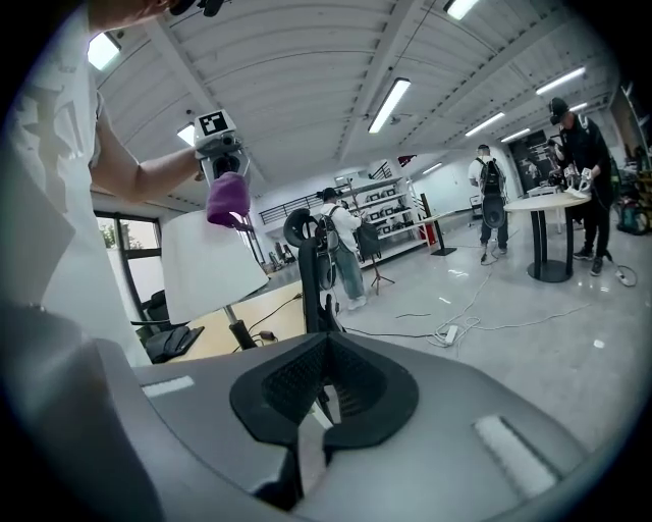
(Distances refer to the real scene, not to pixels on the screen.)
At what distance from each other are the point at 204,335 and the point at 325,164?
400.3 cm

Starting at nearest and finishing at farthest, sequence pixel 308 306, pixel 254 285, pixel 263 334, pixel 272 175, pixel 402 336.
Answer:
pixel 254 285 → pixel 263 334 → pixel 308 306 → pixel 402 336 → pixel 272 175

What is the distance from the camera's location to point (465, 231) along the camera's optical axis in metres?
3.30

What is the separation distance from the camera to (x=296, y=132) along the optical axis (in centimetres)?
216.0

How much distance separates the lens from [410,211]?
11.699ft

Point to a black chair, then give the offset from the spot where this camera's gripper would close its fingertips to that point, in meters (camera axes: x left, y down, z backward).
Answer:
[309,268], offset (0.059, -0.010, -0.423)

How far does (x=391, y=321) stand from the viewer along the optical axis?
4.669 ft

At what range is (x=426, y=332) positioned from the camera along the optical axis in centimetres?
108.3

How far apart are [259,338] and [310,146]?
3378mm

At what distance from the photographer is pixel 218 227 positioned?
232 millimetres

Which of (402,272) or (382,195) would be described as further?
(382,195)

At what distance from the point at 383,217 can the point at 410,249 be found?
3.981ft

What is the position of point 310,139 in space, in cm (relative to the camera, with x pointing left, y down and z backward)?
(33.7, -220.7, -248.0)

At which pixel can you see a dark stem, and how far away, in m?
[235, 333], 0.280 m

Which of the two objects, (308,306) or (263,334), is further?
(308,306)

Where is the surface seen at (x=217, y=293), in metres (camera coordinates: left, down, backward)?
(0.160, 0.053, -0.192)

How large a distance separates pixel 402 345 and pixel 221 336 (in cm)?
125.0

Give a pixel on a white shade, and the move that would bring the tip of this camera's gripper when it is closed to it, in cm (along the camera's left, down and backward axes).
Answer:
(207,268), offset (17.5, -3.4, -9.0)

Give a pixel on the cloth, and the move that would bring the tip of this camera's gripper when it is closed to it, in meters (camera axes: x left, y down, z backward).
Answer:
(226, 199), offset (0.160, -0.147, -0.112)

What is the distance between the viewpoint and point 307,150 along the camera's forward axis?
9.282ft

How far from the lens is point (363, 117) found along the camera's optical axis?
6.554 feet
